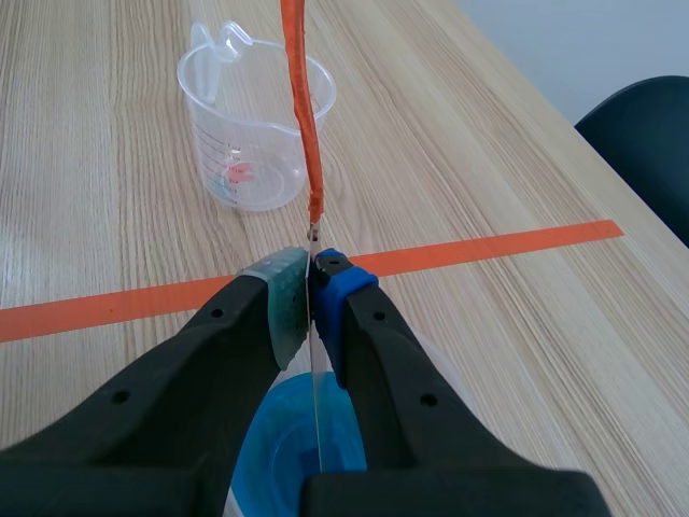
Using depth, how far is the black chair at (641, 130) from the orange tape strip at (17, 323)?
Approx. 23.8 inches.

